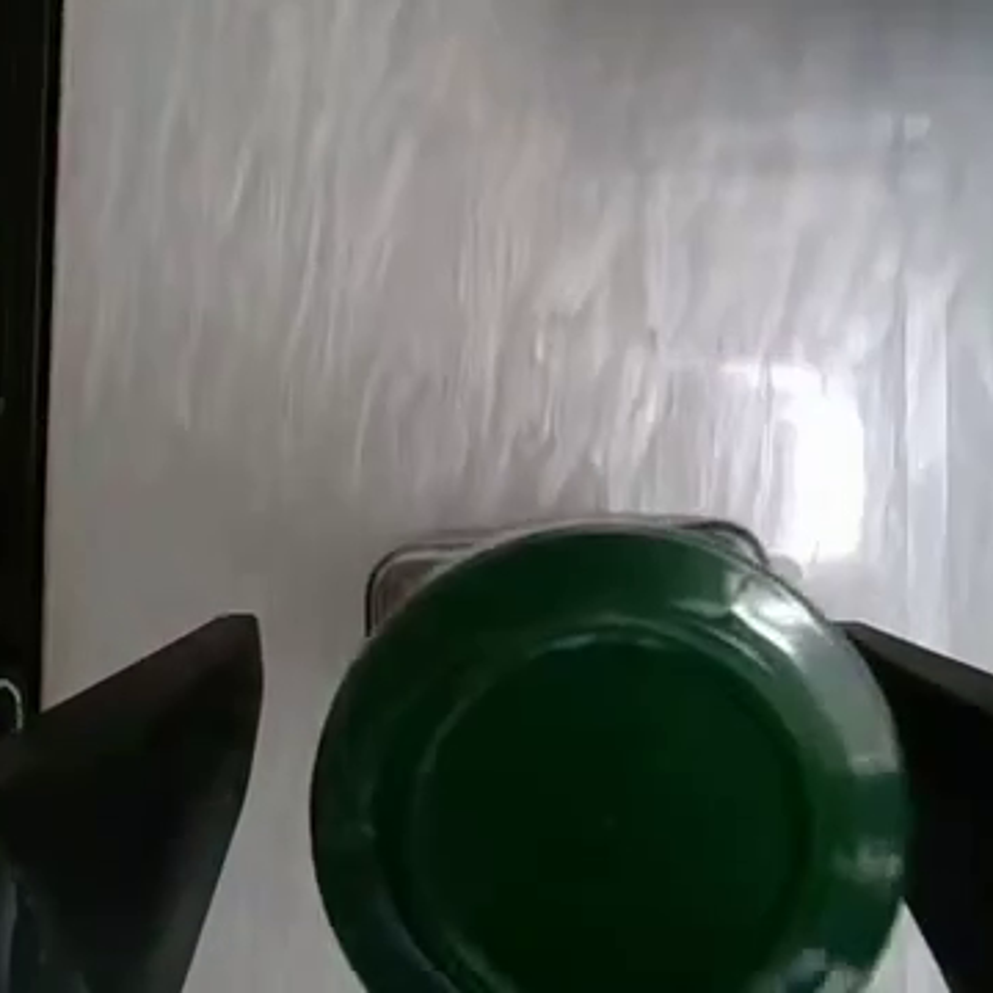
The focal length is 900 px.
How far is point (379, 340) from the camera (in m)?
0.187
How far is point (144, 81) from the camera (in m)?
0.195
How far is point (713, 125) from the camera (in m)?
0.182
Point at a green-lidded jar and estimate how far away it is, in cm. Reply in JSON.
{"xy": [610, 817], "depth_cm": 6.2}
